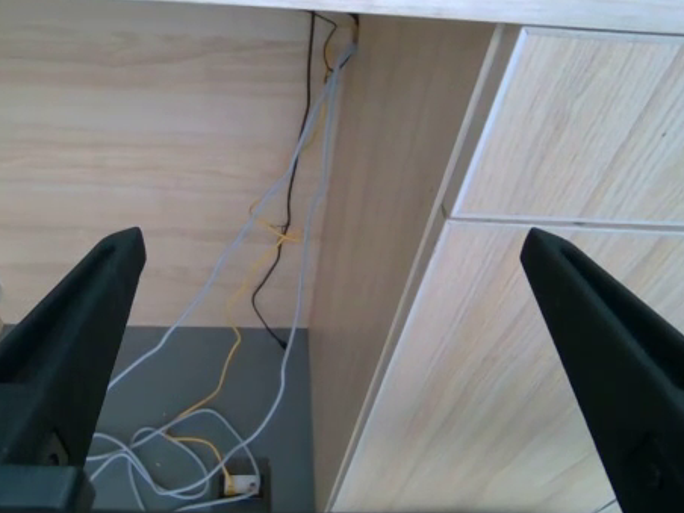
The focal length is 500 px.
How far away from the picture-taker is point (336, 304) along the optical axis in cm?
79.0

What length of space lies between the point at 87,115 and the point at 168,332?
0.54m

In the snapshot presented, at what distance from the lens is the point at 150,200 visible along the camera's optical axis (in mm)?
924

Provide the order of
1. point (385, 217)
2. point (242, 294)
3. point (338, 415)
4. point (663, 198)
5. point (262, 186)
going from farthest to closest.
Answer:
point (242, 294) > point (262, 186) > point (338, 415) > point (385, 217) > point (663, 198)

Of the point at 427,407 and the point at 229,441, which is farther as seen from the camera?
the point at 229,441

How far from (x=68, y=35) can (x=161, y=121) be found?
17.2 cm

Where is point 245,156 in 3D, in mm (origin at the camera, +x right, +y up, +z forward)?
(-163, 168, 873)

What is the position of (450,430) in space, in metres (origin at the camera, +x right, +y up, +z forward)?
(0.113, -0.185, 0.553)

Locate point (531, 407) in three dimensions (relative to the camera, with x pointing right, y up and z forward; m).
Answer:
(0.185, -0.149, 0.521)

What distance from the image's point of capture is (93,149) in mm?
841

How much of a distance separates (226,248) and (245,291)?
0.13 meters

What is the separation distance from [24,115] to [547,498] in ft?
3.13

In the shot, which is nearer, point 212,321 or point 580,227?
point 580,227

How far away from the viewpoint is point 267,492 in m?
0.98

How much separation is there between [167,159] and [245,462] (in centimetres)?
60.1

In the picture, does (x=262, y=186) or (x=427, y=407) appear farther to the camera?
(x=262, y=186)

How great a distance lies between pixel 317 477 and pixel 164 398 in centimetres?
36.3

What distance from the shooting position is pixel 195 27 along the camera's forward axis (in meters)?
0.72

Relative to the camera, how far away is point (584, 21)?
9.21 inches

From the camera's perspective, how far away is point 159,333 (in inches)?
45.70

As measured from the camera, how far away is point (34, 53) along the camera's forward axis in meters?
0.73

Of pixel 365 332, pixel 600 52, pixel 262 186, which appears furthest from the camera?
pixel 262 186

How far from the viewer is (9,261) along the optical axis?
3.302 ft
